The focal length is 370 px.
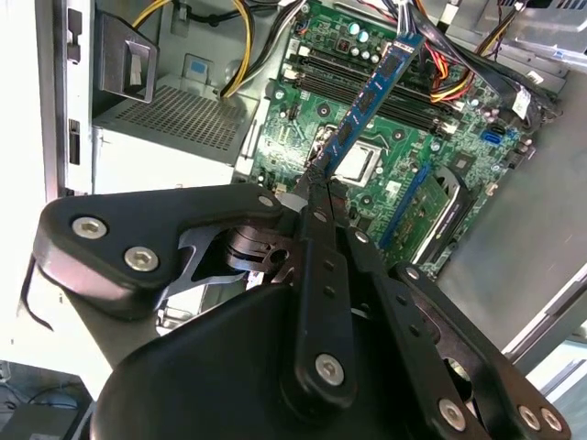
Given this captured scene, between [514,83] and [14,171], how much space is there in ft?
1.05

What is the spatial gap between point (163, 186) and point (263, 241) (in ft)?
0.44

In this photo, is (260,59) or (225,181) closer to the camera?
(225,181)

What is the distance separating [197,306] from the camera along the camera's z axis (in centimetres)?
27.7

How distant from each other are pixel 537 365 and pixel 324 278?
270mm

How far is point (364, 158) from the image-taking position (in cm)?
35.2

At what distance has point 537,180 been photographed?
1.053 feet

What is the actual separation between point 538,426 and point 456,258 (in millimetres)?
357

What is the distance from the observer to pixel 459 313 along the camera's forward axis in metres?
0.11

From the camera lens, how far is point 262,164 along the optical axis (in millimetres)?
365

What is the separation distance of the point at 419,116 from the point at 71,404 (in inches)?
90.18

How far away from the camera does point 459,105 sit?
0.31 meters

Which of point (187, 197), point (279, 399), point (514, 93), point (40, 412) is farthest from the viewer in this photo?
point (40, 412)

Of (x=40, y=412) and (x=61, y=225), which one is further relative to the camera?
(x=40, y=412)

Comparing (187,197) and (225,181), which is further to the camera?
(225,181)

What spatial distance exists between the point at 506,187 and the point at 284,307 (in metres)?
0.35

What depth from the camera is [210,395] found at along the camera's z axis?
57mm

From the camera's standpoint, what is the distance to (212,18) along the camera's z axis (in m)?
0.30

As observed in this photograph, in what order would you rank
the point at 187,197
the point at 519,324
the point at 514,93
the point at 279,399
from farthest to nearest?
the point at 519,324 → the point at 514,93 → the point at 187,197 → the point at 279,399

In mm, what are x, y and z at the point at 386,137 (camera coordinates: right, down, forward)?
(90, -77, 345)

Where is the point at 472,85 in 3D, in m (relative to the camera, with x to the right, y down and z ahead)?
(0.159, -0.116, 0.316)

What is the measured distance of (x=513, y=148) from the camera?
0.34 meters

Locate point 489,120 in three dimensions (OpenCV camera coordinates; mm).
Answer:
(175, -87, 320)
